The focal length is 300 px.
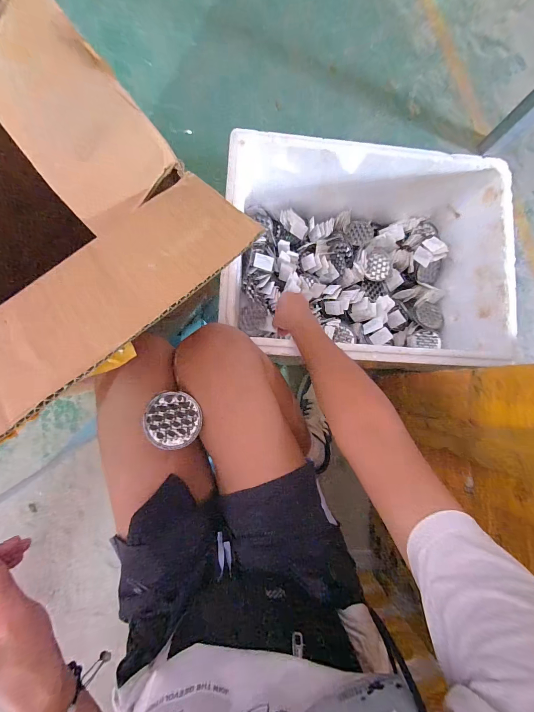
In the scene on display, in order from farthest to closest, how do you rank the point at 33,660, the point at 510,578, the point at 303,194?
the point at 303,194 > the point at 33,660 > the point at 510,578

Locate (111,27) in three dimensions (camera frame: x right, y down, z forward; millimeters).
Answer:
(-454, -959, 884)

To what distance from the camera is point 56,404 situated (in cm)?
77.1

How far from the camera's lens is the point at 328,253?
0.797 meters

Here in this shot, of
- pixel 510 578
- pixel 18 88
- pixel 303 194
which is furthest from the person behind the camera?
pixel 303 194

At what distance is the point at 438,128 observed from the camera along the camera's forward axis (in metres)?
0.947

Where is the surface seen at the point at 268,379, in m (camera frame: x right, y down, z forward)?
(0.003, 0.036, 0.473)

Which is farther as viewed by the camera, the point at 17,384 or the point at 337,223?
the point at 337,223

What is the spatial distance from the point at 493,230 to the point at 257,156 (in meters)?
0.518

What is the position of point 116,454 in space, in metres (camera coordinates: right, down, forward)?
(-0.210, 0.137, 0.422)

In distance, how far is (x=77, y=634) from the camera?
70.8 centimetres

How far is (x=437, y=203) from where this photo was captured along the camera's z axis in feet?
2.437

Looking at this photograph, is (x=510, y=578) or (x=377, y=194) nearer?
(x=510, y=578)

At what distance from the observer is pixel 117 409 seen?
42.0 cm

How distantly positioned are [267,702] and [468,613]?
197 millimetres

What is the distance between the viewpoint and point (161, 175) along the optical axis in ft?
1.019

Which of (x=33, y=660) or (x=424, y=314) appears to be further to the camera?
(x=424, y=314)

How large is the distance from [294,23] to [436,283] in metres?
0.930

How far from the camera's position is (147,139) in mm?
302

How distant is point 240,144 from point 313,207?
0.253m

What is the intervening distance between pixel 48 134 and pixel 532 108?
1181 mm

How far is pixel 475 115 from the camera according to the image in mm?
961

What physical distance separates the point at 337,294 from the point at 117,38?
3.217 ft
